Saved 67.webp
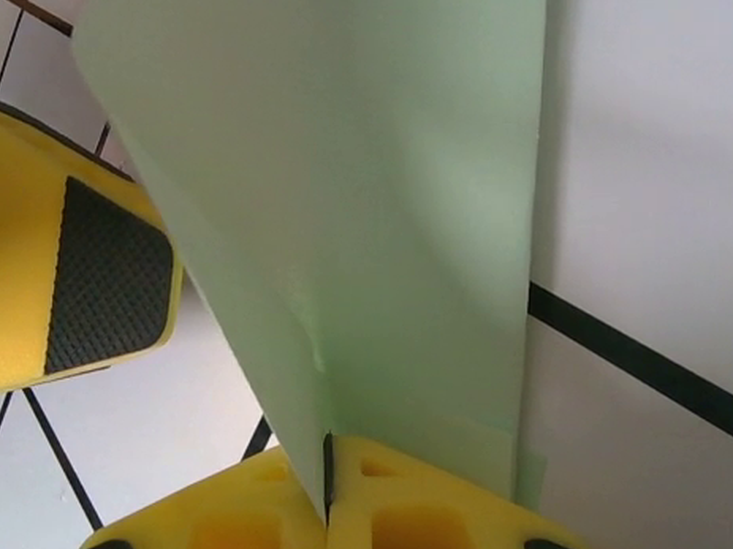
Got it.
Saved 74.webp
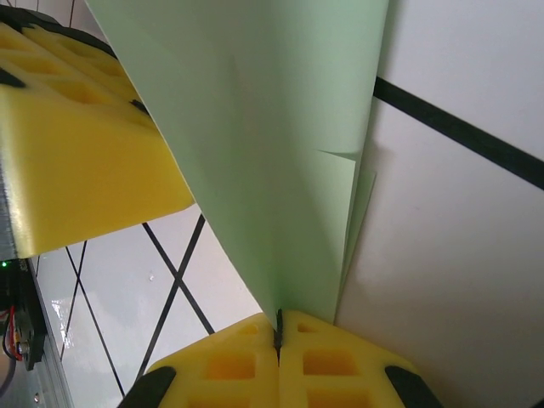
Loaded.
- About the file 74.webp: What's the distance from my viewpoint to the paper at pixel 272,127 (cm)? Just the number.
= 8.0
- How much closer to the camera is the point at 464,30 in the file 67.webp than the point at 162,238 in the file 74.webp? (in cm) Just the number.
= 5.2
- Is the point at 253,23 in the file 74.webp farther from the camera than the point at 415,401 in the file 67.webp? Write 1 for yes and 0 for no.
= 0
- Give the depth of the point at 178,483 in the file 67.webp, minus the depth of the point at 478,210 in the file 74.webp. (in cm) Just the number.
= 6.8
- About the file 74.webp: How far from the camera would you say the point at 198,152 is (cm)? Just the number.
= 7.4
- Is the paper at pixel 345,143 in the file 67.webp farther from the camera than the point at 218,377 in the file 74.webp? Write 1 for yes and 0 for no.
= 1
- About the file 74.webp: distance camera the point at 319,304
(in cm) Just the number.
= 8.5
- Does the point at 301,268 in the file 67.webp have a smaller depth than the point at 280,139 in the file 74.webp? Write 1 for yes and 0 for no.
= 0
